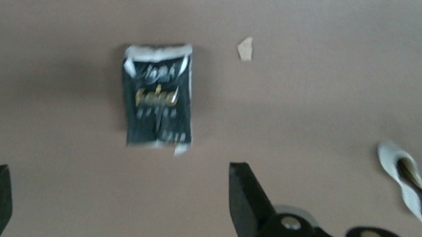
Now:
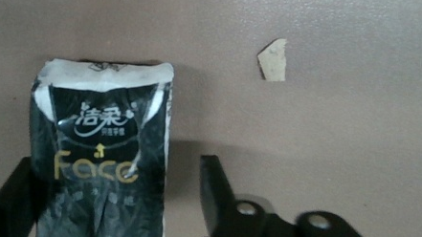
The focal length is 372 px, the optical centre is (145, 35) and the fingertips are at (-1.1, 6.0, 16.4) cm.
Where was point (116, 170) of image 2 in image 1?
[166, 100]
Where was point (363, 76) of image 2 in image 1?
[294, 58]
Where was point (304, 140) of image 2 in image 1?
[262, 93]
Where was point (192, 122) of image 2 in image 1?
[202, 80]
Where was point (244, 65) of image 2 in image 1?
[229, 51]
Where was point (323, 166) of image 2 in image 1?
[272, 106]
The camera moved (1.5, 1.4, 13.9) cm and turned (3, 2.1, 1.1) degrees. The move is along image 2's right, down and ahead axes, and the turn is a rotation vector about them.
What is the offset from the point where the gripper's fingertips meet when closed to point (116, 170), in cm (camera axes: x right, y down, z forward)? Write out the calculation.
In image 1: (166, 100)
Lens distortion: small
Without the rotation = (166, 100) rotated by (-3, -2.1, -1.1) degrees = (154, 120)
Parallax in y = 120 - 170 = -50 px
Pixels from centre = 120 - 35 = 85 px
Depth = (focal length · move down - pixels from centre · move ahead) / parallax = (372 · 1.4 - 85 · 13.9) / (-50) = (520.8 - 1181.5) / (-50) = -660.7 / (-50) = 13.2 cm
Right of the camera = (x - centre x) · depth / focal length = (116 - 145) · 13.2 / 372 = -1.0 cm
Down from the camera = (y - centre y) · depth / focal length = (170 - 35) · 13.2 / 372 = 4.8 cm
From the fingertips = (right, down, depth) - fingertips = (-1.0, 4.8, 13.2) - (-1.1, 6.0, 16.4) = (0.1, -1.2, -3.2) cm
Between the fingers? maybe
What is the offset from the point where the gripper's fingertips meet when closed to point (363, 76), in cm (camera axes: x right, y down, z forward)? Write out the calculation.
In image 1: (294, 58)
Lens distortion: small
Without the rotation = (294, 58) rotated by (-3, -2.1, -1.1) degrees = (280, 74)
Parallax in x = 280 - 363 = -83 px
Pixels from centre = 280 - 145 = 135 px
Depth = (focal length · move right - pixels from centre · move ahead) / parallax = (372 · 1.5 - 135 · 13.9) / (-83) = (558 - 1876.5) / (-83) = -1318.5 / (-83) = 15.9 cm
Right of the camera = (x - centre x) · depth / focal length = (363 - 145) · 15.9 / 372 = 9.3 cm
Down from the camera = (y - centre y) · depth / focal length = (76 - 35) · 15.9 / 372 = 1.8 cm
From the fingertips = (right, down, depth) - fingertips = (9.3, 1.8, 15.9) - (-1.1, 6.0, 16.4) = (10.4, -4.2, -0.5) cm
Between the fingers? no
